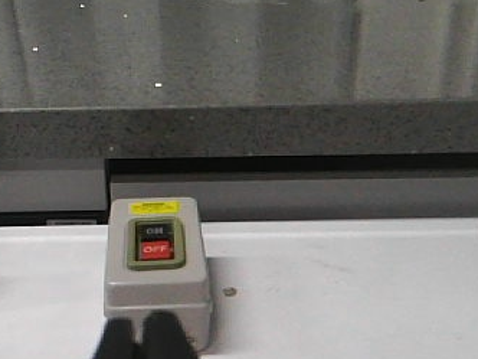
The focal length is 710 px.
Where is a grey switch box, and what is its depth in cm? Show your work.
Pixel: (157, 258)
Opposite edges: (105, 273), (208, 273)
Apparent span = 208 - 105 = 103 px
Physical span ≈ 5.6 cm
Depth = focal length · physical span / apparent span = 710 · 5.6 / 103 = 38.6 cm
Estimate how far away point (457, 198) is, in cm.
52.3
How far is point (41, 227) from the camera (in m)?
0.545
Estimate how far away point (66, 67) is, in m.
0.590
